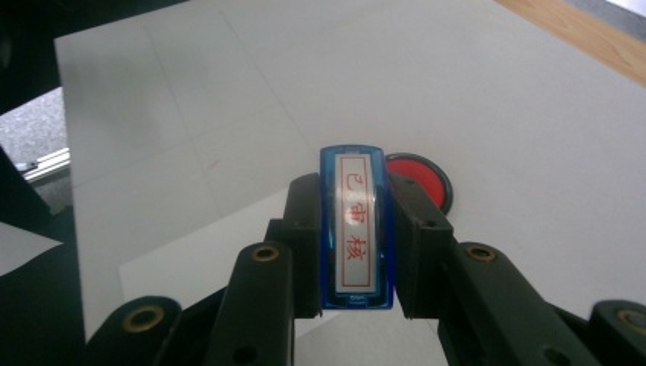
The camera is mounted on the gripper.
Is the spot at pixel x=457, y=217 further away from the camera than the spot at pixel x=17, y=159?
a. No
b. Yes
=> a
What's the camera depth reading for the spot at pixel x=204, y=48?
a. 566 millimetres
b. 384 millimetres
=> b
What is the depth value of the spot at pixel x=328, y=212?
a. 85 millimetres
b. 40 millimetres
=> a
Give me the depth of the spot at pixel x=310, y=19.
a. 219 millimetres
b. 403 millimetres
=> b
please estimate depth for the spot at pixel x=585, y=238
a. 231 millimetres
b. 64 millimetres
c. 122 millimetres
d. 34 millimetres
=> a
i need the depth for the spot at pixel x=628, y=243
a. 227 millimetres
b. 110 millimetres
=> a
